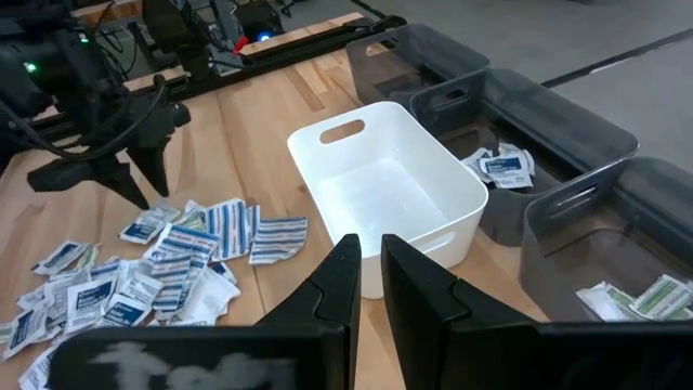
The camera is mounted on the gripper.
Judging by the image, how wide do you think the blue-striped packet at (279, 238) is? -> 57 mm
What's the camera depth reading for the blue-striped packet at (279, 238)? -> 392 mm
